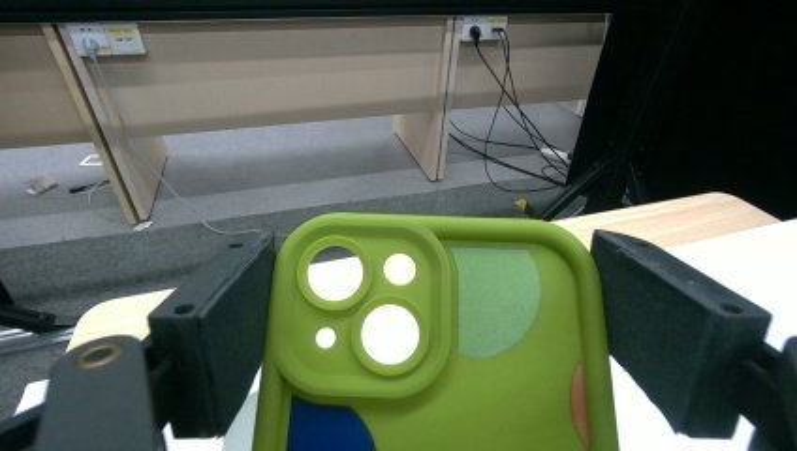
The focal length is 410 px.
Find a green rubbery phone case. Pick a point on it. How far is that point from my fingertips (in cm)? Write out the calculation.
Where the fingertips would meet: pixel (432, 252), depth ≈ 11.4 cm
Green rubbery phone case: pixel (493, 380), depth ≈ 8.7 cm
Forward = object depth - fingertip depth = 8.7 - 11.4 = -2.7 cm
Right of the fingertips ≈ 1.1 cm
Down from the fingertips ≈ 2.6 cm
Distance = √(forward² + right² + down²) = √((-2.7)² + 1.1² + 2.6²) = 3.9 cm
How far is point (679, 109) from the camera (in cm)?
117.1
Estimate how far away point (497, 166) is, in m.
1.890
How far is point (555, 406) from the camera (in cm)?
8.6
